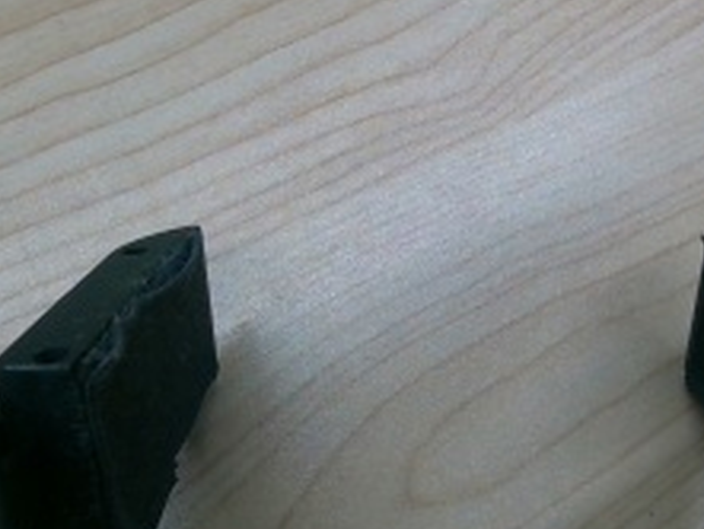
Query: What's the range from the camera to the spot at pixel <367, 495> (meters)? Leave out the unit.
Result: 0.095
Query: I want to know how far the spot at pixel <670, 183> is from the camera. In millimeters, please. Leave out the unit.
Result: 116
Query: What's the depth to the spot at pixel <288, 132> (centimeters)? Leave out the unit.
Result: 12.5
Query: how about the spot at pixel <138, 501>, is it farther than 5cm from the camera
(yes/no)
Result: yes
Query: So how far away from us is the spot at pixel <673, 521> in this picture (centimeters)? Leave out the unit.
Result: 9.0
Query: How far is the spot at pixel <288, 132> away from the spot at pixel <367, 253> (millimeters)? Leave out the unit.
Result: 28
